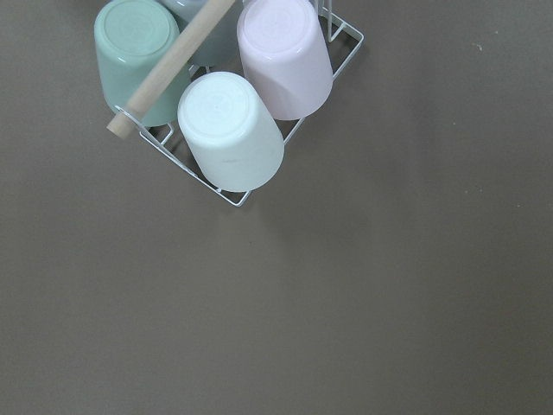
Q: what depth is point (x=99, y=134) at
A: Roughly 17.0 inches.
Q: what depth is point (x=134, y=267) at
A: Roughly 16.4 inches.
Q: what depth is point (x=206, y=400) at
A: Roughly 15.8 inches.
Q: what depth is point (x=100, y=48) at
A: Roughly 10.8 inches.
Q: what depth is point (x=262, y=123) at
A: Roughly 10.9 inches.
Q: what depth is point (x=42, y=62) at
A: Roughly 17.4 inches.
